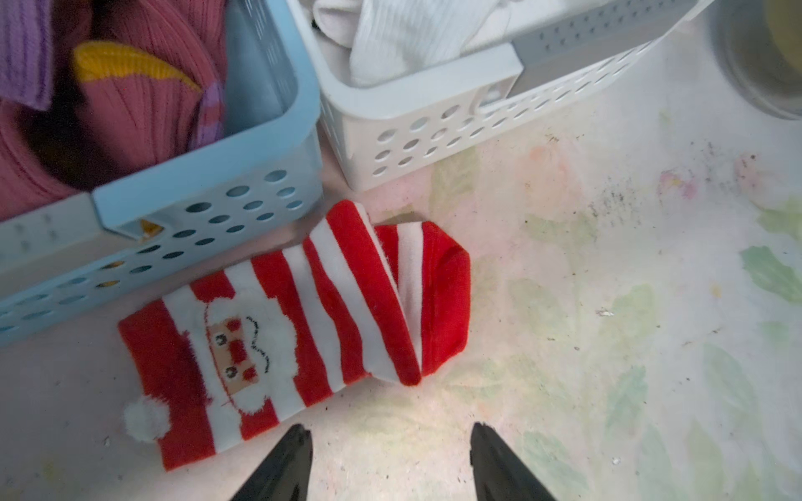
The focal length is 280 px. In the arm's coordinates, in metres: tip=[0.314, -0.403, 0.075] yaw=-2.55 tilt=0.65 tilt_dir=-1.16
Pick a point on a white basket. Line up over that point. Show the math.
White basket: pixel (394, 126)
Spot straight below the gripper: (379, 387)
Offset right in the image: about -0.001 m
Offset up in the image: about 0.096 m
Image right, in the arm's axes = (cos(yaw), sin(yaw)) = (cos(-2.55), sin(-2.55)) = (-0.830, -0.558)
Image up, in the arm's axes = (-sin(yaw), cos(yaw)) = (0.558, -0.830)
Move = offset right * image right + offset up * image up = -0.001 * (-0.830, -0.558) + 0.096 * (0.558, -0.830) = (0.054, -0.079) m
New position = tip + move = (0.314, -0.403) + (0.054, -0.079) = (0.368, -0.482) m
Length of the move = sqrt(0.054^2 + (-0.079)^2) = 0.096 m
Lined up to begin with (within 0.02 m)? 0.096 >= 0.02, so no
